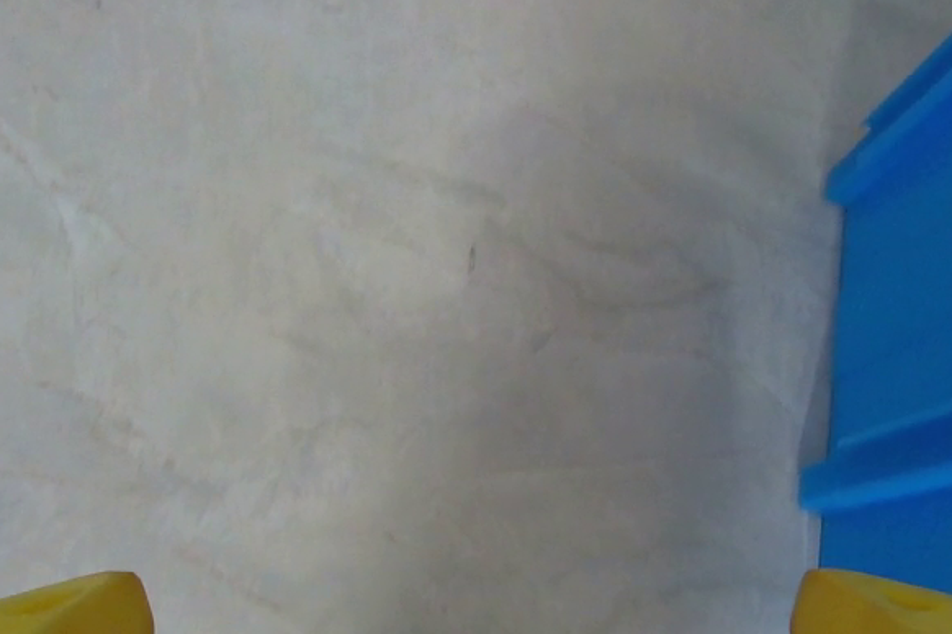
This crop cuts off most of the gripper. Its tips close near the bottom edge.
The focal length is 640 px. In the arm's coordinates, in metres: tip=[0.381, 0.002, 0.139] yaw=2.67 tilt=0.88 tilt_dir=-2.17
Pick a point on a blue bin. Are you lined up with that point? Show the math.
Blue bin: pixel (905, 486)
Spot straight below the gripper: (411, 631)
Error right in the picture ~ 0.131 m
Error up in the picture ~ 0.034 m
Picture right, in the arm's axes = (cos(yaw), sin(yaw)) = (cos(2.67), sin(2.67)) = (-0.891, 0.454)
Picture up, in the arm's axes = (-sin(yaw), cos(yaw)) = (-0.454, -0.891)
Move = error right * picture right + error up * picture up = 0.131 * (-0.891, 0.454) + 0.034 * (-0.454, -0.891) = (-0.132, 0.029) m
Goal = tip + move = (0.381, 0.002) + (-0.132, 0.029) = (0.249, 0.031) m
Length of the move = sqrt((-0.132)**2 + 0.029**2) = 0.135 m
Lined up (within 0.02 m)? 0.135 >= 0.02, so no
